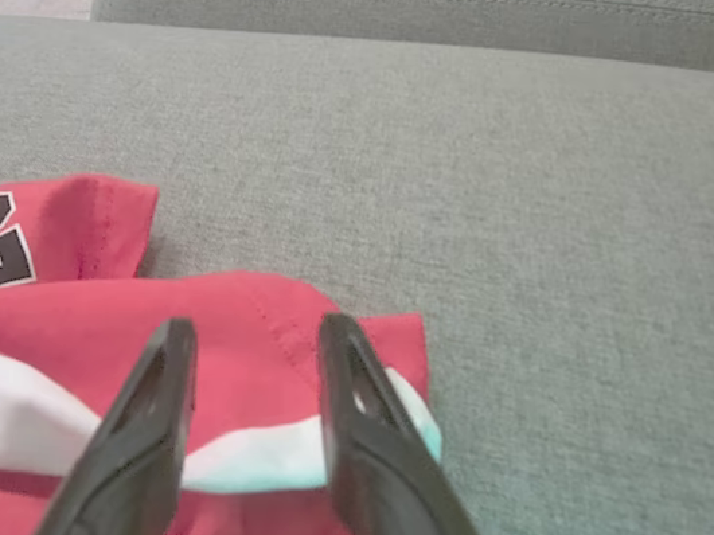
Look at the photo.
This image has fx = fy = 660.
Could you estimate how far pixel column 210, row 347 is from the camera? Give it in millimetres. 139 millimetres
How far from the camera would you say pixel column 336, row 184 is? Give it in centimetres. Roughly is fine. 22 centimetres
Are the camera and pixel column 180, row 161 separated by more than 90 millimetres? Yes
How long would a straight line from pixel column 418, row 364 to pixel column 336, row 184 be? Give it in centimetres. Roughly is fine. 8 centimetres
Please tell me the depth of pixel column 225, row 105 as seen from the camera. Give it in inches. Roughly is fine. 10 inches
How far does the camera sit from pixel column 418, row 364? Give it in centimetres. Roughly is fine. 16 centimetres
